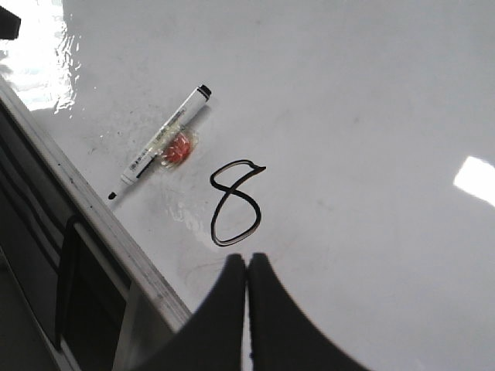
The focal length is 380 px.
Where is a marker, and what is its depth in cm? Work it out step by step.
Position in the image: (196, 100)
Endpoints: (109, 199), (207, 87)
Size in pixels = √((207 − 109)² + (199 − 87)²) = 149 px
Actual size ≈ 14.6 cm
Distance = focal length × actual size / size in pixels = 380 × 14.6 / 149 = 37.2 cm
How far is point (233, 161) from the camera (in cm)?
34.3
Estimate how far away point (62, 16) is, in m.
0.546
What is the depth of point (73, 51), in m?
0.503
